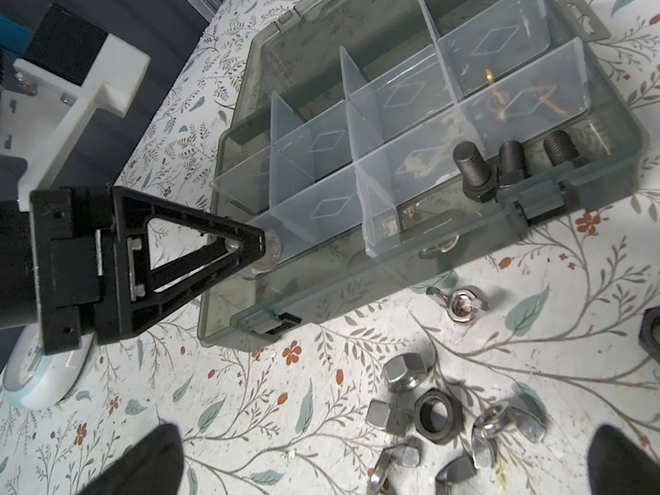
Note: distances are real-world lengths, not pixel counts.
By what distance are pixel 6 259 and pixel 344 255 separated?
0.623ft

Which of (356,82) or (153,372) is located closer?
(356,82)

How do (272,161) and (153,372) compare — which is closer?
(272,161)

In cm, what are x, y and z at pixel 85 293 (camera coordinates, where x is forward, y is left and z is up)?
(20.2, 10.7, -1.8)

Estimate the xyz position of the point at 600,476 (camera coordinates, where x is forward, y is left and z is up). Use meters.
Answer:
(0.086, -0.060, -0.047)

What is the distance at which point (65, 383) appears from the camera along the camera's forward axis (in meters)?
0.470

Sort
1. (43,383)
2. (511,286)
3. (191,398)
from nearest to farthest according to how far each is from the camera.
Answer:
(511,286) → (191,398) → (43,383)

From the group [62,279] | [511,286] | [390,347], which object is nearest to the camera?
[62,279]

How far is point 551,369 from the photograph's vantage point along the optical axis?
0.203 metres

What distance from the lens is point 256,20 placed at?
596 millimetres

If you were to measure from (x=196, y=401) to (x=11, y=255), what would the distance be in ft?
0.631

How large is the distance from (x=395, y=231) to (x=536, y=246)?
0.297ft

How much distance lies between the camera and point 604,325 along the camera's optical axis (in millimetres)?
193

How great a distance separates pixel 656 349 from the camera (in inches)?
6.55

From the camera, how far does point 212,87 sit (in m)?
0.589

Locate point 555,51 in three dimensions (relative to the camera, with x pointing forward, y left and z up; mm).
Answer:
(198, -121, 98)

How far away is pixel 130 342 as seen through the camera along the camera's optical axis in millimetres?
452

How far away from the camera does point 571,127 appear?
0.777 feet

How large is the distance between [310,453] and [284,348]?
0.073m

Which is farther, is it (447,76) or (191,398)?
(191,398)

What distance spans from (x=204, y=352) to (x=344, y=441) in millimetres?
164

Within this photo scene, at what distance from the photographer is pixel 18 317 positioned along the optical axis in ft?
0.703

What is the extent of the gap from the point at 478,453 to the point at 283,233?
0.189 metres
